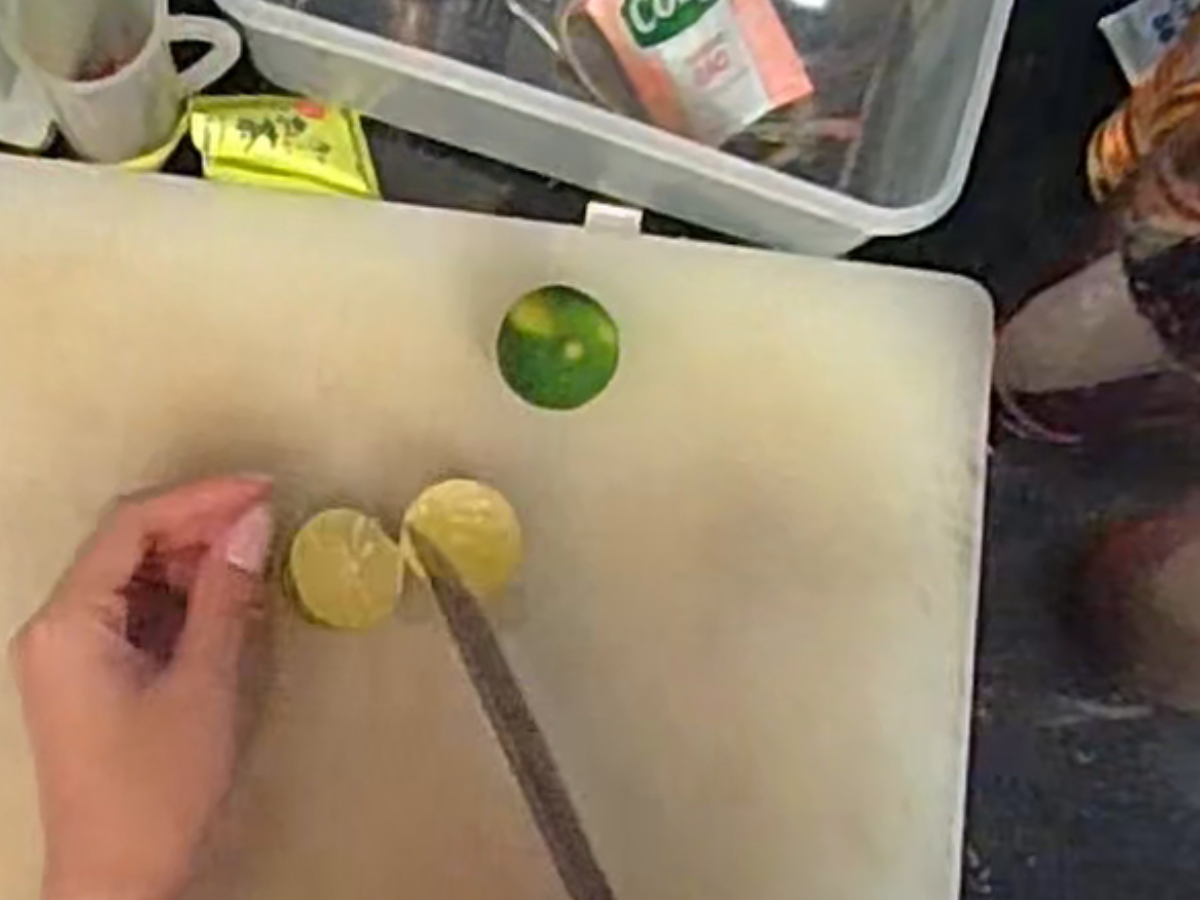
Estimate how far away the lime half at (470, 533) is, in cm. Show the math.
Endpoints: (413, 499), (520, 566)
True span: about 4.2 cm
Span in pixels = sqrt((520 - 413)^2 + (566 - 499)^2) = 126 px
Focal length: about 1420 px
Distance from the camera = focal length * true span / span in pixels = 1420 * 4.2 / 126 = 47.3 cm
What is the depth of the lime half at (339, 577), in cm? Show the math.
Endpoints: (346, 508), (346, 631)
True span: about 4.0 cm
Span in pixels = 631 - 508 = 123 px
Distance from the camera = focal length * true span / span in pixels = 1420 * 4.0 / 123 = 46.2 cm
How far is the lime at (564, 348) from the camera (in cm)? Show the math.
Endpoints: (557, 284), (557, 411)
True span: about 4.3 cm
Span in pixels = 411 - 284 = 127 px
Distance from the camera = focal length * true span / span in pixels = 1420 * 4.3 / 127 = 48.1 cm
